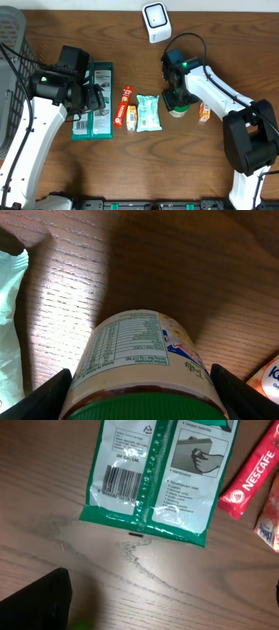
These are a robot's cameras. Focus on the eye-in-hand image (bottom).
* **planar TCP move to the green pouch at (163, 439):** 0.8 cm left / 1.1 cm up.
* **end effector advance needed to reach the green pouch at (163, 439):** 17.4 cm.
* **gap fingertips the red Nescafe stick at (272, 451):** 21.1 cm.
